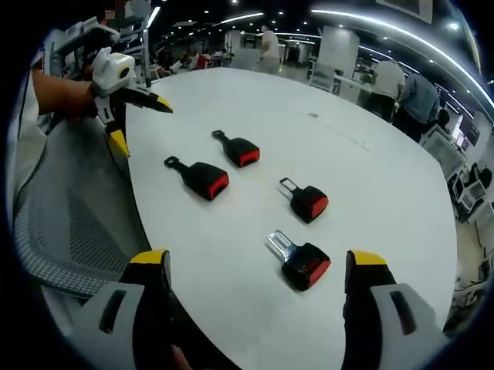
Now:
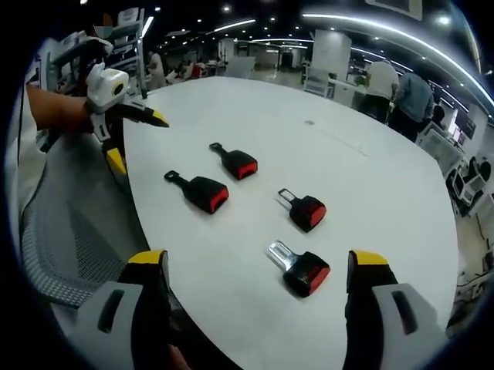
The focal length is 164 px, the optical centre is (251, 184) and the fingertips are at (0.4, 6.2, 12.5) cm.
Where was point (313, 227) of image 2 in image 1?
[314, 218]
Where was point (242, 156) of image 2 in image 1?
[244, 143]
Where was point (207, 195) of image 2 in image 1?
[206, 181]
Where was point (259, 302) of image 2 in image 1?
[256, 294]
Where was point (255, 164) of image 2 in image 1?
[257, 152]
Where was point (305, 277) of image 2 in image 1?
[305, 270]
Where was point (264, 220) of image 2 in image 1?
[264, 208]
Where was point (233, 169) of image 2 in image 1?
[234, 156]
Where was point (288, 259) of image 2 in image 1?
[287, 250]
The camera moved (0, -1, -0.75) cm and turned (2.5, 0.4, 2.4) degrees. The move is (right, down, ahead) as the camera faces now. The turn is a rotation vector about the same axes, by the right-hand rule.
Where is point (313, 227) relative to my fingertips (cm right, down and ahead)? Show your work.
Same point in image 1: (314, 218)
Lens distortion: small
Without the rotation = (314, 218) rotated by (-2.5, -0.4, -2.4) degrees = (315, 223)
Parallax in y = 223 - 227 = -4 px, too small to triangulate
Estimated depth ≈ 26.4 cm
Right of the camera ≈ 10.8 cm
Down from the camera ≈ 7.5 cm
From the fingertips = (right, down, depth) - fingertips = (10.8, 7.5, 26.4) - (0.4, 6.2, 12.5) = (10.4, 1.3, 13.9) cm
Between the fingers? no
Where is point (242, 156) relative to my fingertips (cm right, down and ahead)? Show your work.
Same point in image 1: (244, 143)
Lens distortion: small
Without the rotation = (244, 143) rotated by (-2.5, -0.4, -2.4) degrees = (241, 151)
Parallax in y = 151 - 156 = -5 px, too small to triangulate
Estimated depth ≈ 35.8 cm
Right of the camera = (x - centre x) × depth / focal length = (242 - 251) × 35.8 / 164 = -2.0 cm
Down from the camera = (y - centre y) × depth / focal length = (156 - 184) × 35.8 / 164 = -6.1 cm
From the fingertips = (right, down, depth) - fingertips = (-2.0, -6.1, 35.8) - (0.4, 6.2, 12.5) = (-2.4, -12.3, 23.3) cm
Between the fingers? no
